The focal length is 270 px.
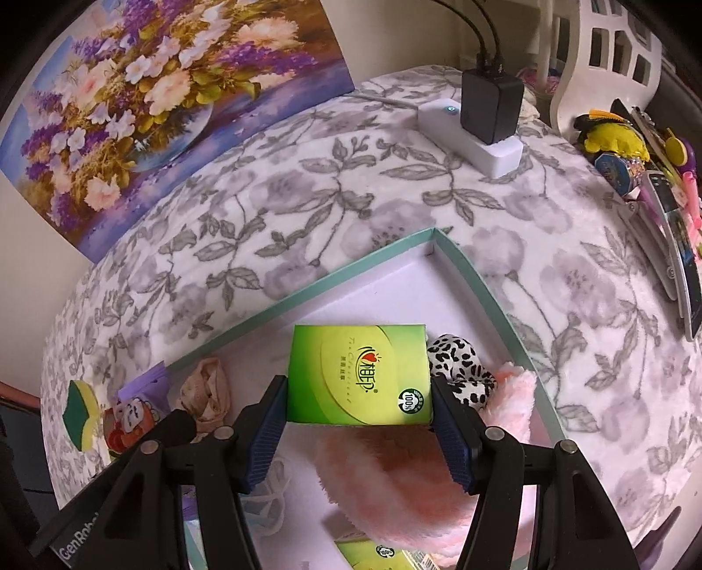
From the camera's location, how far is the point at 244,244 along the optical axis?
24.5 centimetres

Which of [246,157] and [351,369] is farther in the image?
[246,157]

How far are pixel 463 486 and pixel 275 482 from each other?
0.490ft

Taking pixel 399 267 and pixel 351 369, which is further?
pixel 399 267

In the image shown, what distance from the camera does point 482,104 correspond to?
0.156m

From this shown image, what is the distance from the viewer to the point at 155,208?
33.7 cm

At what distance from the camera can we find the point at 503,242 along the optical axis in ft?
0.612

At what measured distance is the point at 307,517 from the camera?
147 mm

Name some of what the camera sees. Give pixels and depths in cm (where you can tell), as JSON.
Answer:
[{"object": "white basket", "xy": [614, 57]}, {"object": "flower painting", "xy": [145, 105]}, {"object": "beige scrunchie", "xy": [205, 390], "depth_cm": 17.3}, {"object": "green tissue pack", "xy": [358, 374], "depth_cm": 11.4}, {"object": "phone", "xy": [671, 210]}, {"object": "black plug", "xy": [482, 118], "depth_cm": 16.9}]

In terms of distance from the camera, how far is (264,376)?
0.625ft

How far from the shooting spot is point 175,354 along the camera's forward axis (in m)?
0.223

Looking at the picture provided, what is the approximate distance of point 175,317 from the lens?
0.781 feet

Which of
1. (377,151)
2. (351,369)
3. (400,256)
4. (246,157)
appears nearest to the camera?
(351,369)

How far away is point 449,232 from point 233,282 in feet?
0.640

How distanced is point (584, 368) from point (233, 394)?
26.7 cm

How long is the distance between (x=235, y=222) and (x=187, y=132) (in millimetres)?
209

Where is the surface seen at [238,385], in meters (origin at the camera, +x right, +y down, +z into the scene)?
(-0.092, 0.060, 0.193)

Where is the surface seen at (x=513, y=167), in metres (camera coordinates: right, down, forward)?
(0.154, -0.139, 0.204)
